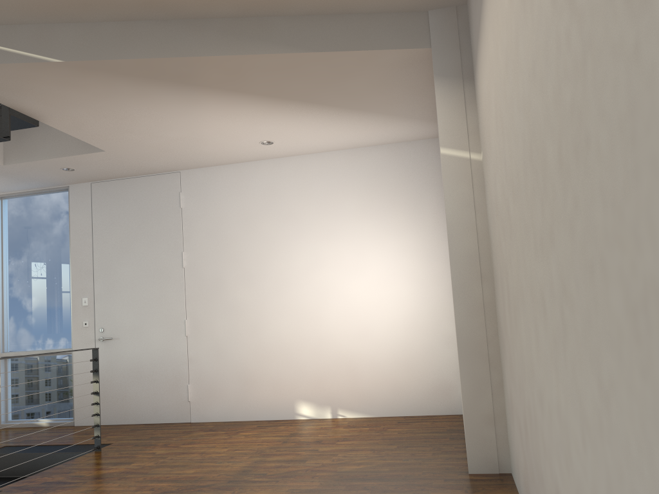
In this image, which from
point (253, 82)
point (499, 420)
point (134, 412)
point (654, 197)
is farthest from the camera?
point (134, 412)

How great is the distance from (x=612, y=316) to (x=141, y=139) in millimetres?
3943

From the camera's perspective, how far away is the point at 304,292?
4746 mm

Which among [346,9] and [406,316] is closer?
[346,9]

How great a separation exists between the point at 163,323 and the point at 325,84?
2654mm

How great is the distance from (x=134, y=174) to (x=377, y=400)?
290cm

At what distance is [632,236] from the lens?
67 centimetres

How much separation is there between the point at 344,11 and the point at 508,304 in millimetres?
1791

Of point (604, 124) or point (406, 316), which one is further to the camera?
point (406, 316)

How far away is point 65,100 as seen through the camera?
3.40m

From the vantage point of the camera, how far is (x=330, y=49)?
9.84 feet

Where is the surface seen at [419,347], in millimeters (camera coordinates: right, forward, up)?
(710, 4511, -678)

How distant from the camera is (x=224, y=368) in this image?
4.84 m

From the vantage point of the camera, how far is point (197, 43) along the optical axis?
2.96 meters

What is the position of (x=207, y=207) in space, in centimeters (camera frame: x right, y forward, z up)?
(-107, 499, 48)

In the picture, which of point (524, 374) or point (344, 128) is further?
point (344, 128)

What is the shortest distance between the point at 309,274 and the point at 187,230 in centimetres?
118

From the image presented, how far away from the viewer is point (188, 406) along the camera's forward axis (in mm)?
4872

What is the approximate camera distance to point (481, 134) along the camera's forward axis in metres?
2.80

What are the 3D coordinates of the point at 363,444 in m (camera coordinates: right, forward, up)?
(0.21, 3.61, -1.16)

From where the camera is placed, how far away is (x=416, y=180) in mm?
4627

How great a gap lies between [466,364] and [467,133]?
1.18 meters

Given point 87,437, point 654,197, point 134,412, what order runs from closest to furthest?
point 654,197 → point 87,437 → point 134,412
